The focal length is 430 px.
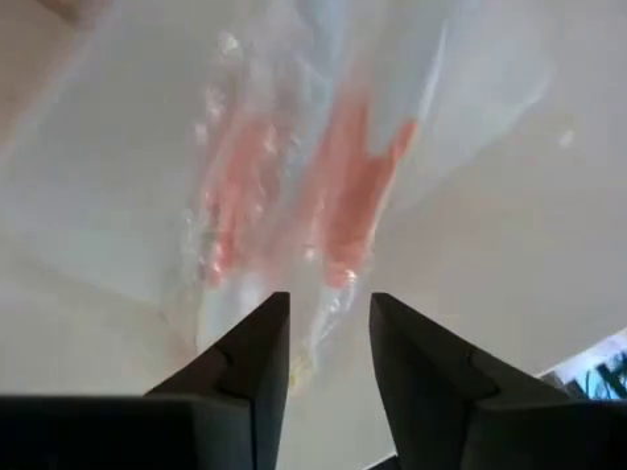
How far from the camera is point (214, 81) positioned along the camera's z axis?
0.126m

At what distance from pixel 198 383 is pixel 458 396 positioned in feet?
0.122

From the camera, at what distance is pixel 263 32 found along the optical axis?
0.118m

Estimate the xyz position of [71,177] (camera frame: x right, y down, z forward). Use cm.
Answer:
(-7.9, -1.9, 13.6)

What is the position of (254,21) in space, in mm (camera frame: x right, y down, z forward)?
(-17, -59, 117)

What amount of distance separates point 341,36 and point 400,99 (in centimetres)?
2.8

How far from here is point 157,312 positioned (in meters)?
0.187

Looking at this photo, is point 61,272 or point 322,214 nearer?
point 322,214

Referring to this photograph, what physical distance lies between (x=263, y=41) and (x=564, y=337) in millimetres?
124

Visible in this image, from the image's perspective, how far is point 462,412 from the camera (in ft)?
0.201

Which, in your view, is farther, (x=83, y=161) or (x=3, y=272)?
(x=3, y=272)

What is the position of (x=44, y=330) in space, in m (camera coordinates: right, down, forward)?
(-0.118, 0.042, 0.179)

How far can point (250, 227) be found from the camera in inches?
5.52

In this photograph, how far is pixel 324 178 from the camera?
136 mm

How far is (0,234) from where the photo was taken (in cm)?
14.3

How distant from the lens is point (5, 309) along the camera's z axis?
0.166 m

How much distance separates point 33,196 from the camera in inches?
5.39

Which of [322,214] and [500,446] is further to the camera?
[322,214]

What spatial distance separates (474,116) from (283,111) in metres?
0.076

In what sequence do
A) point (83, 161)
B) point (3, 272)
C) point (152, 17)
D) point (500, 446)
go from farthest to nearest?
point (3, 272)
point (83, 161)
point (152, 17)
point (500, 446)

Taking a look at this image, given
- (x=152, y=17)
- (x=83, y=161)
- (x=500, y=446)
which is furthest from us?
(x=83, y=161)

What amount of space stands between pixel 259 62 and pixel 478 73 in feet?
0.254

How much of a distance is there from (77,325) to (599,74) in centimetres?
22.8
